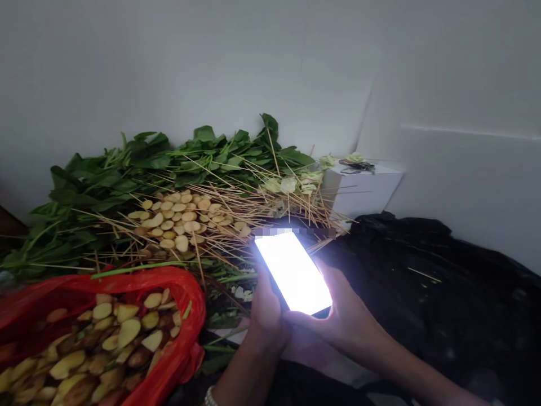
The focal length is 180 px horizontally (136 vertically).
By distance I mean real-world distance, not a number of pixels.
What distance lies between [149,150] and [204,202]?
0.219 m

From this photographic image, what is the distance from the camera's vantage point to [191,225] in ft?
1.265

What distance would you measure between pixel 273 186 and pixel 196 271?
0.372 meters

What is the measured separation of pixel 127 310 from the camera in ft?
0.906

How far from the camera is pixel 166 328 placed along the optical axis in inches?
10.53

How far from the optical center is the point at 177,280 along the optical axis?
28.6 cm

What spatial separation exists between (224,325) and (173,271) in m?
0.148

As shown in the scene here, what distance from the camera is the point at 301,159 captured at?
56.9 cm

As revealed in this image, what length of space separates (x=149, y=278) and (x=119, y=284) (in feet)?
0.161

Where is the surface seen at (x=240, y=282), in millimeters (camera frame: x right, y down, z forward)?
(-62, 219, 360)

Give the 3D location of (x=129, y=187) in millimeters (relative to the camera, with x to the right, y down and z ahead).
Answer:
(-348, -51, 431)

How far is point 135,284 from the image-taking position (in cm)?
28.7

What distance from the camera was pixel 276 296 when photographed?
24.2 centimetres

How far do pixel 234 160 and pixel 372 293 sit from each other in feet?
1.701

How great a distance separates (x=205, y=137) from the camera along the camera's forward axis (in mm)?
519

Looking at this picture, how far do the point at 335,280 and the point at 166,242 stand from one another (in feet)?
1.080

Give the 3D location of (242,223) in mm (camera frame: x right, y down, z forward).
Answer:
(-69, 68, 434)

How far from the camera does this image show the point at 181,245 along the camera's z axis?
37.3 cm
